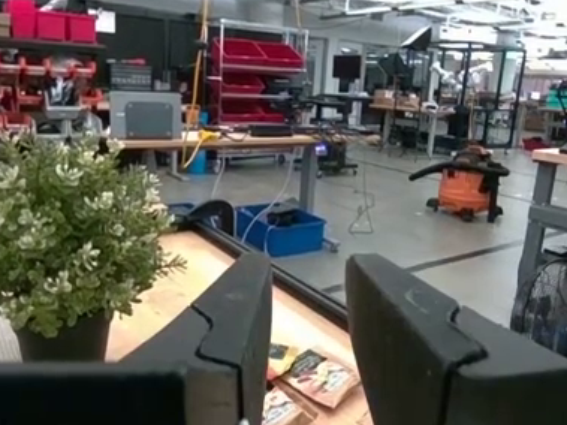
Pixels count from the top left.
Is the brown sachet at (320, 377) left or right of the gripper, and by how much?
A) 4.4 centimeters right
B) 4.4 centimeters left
A
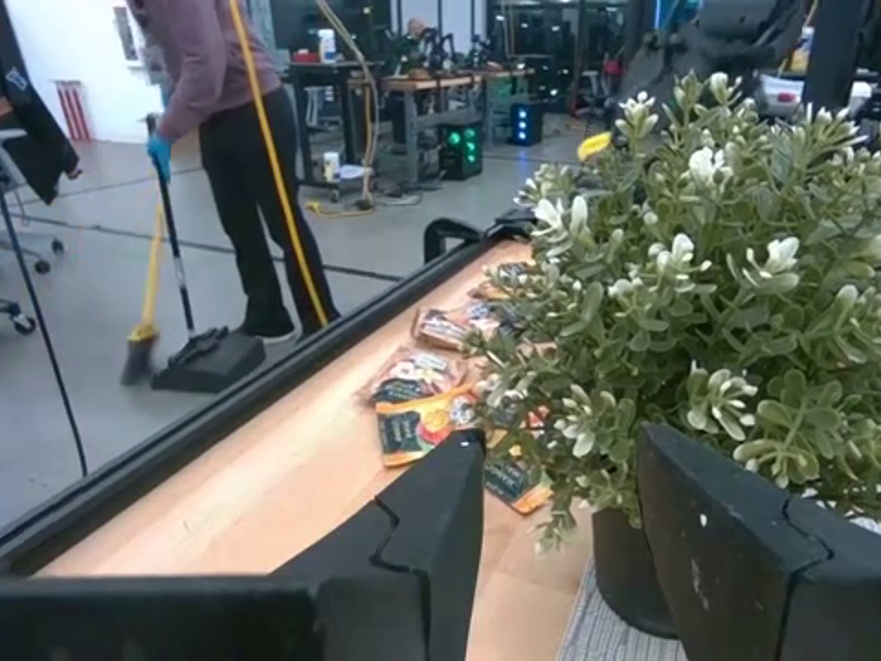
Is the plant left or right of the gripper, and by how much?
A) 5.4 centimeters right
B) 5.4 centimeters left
A
